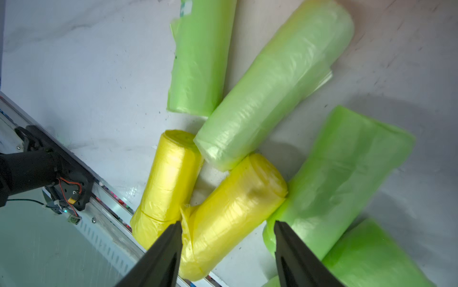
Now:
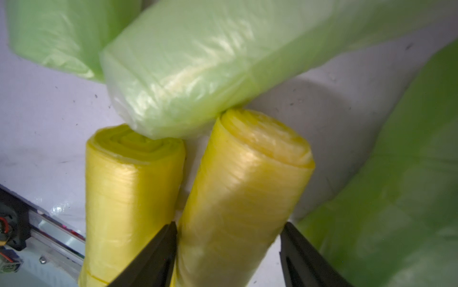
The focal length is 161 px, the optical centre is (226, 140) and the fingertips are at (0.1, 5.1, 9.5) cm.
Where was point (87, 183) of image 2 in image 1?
[157, 154]
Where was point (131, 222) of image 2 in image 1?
[176, 179]
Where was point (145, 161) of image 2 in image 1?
[188, 147]
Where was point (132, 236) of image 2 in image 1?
[174, 188]
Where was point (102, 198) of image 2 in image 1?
[164, 163]
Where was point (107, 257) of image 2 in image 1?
[157, 199]
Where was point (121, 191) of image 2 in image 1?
[175, 161]
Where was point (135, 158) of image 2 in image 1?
[184, 145]
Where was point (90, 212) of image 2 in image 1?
[155, 171]
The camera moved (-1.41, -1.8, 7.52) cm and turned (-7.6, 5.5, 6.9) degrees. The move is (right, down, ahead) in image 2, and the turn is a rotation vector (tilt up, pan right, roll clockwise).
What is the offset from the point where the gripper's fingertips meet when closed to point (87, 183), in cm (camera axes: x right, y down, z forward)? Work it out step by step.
Same point in image 1: (157, 154)
Lens distortion: small
Without the rotation = (157, 154) rotated by (7.6, -5.5, -6.9) degrees = (139, 142)
Shift in x = 139 - 87 = 52 px
Pixels from centre = 139 - 226 = -87 px
Depth = (focal length * move right - pixels from centre * move ahead) / shift = (161 * (-1.41) - (-87) * 7.52) / 52 = (-227.01 - (-654.24)) / 52 = 427.23 / 52 = 8.2 cm
Right of the camera = (x - centre x) * depth / focal length = (87 - 226) * 8.2 / 161 = -7.1 cm
Down from the camera = (y - centre y) * depth / focal length = (183 - 140) * 8.2 / 161 = 2.2 cm
From the fingertips = (right, down, depth) - fingertips = (-7.1, 2.2, 8.2) - (0.1, 5.1, 9.5) = (-7.2, -2.9, -1.3) cm
If I closed now, would that point be between the fingertips? no
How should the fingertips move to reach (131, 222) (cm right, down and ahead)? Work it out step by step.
Same point in image 1: (176, 179)
Lens distortion: small
Without the rotation = (176, 179) rotated by (7.6, -5.5, -6.9) degrees = (164, 165)
Shift in y = 165 - 222 = -57 px
Pixels from centre = 165 - 140 = 25 px
Depth = (focal length * move down - pixels from centre * move ahead) / shift = (161 * (-1.8) - 25 * 7.52) / (-57) = (-289.8 - 188) / (-57) = -477.8 / (-57) = 8.4 cm
Right of the camera: about -5.0 cm
Down from the camera: about 4.0 cm
From the fingertips = (right, down, depth) - fingertips = (-5.0, 4.0, 8.4) - (0.1, 5.1, 9.5) = (-5.1, -1.1, -1.1) cm
If I closed now, would that point be between the fingertips? no
